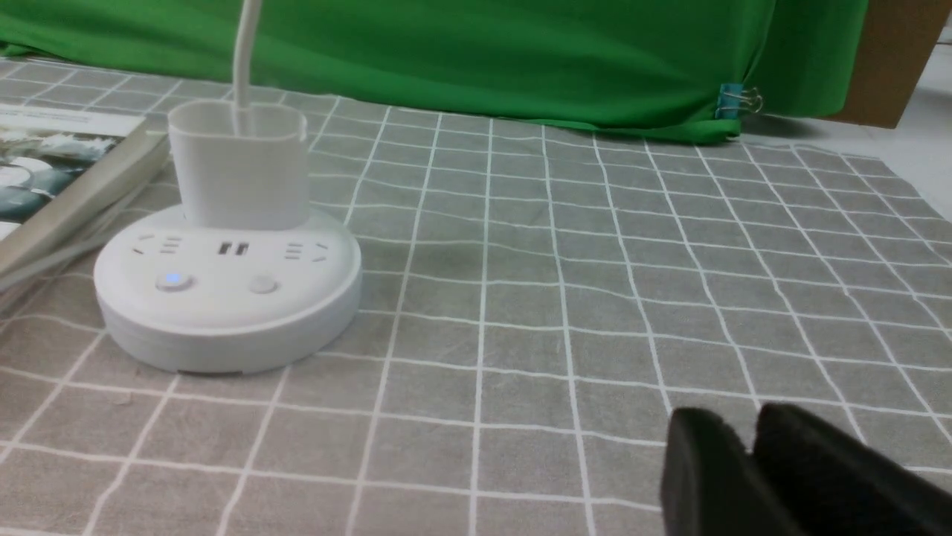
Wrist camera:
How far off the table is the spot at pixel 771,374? Approx. 0.0 cm
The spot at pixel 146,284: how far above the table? Approx. 3.2 cm
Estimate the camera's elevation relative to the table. Approx. 24.2 cm
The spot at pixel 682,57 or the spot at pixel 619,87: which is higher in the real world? The spot at pixel 682,57
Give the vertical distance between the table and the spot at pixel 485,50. Approx. 5.9 cm
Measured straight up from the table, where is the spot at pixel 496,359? Approx. 0.0 cm
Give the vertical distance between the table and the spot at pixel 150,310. Approx. 3.0 cm
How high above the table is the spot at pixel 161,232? Approx. 3.2 cm
